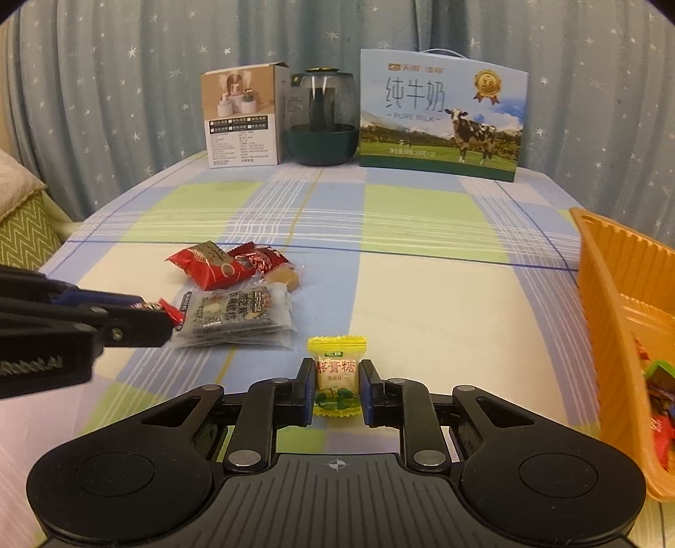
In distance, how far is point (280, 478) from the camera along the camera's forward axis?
51 millimetres

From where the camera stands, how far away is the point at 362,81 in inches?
15.97

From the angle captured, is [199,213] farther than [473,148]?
No

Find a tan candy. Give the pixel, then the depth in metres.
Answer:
[285, 276], 0.243 metres

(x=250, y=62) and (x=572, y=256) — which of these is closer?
(x=572, y=256)

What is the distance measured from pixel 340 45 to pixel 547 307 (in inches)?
27.63

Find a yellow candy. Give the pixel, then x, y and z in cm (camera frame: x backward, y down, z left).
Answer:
[336,371], at (-13.4, 3.4, 0.0)

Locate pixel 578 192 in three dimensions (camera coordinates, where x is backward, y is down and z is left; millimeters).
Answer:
(-609, -256, -622)

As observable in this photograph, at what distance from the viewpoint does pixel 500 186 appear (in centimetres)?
44.4

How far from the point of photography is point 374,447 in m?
0.146

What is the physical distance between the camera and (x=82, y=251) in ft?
1.003

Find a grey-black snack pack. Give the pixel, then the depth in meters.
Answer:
(234,318), 0.190 meters

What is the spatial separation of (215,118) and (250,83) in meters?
0.088

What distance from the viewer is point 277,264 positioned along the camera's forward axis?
0.260m

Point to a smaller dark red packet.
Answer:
[260,259]

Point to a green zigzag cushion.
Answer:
(25, 240)

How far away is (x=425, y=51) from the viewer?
0.474m

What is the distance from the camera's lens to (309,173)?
1.516 feet

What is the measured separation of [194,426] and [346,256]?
0.228 metres

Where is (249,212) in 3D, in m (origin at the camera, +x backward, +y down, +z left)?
(-0.354, -0.094, 0.104)

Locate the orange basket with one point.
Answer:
(612, 286)

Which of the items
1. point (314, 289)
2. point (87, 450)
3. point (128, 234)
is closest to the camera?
point (87, 450)

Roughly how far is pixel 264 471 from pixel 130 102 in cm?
97.7
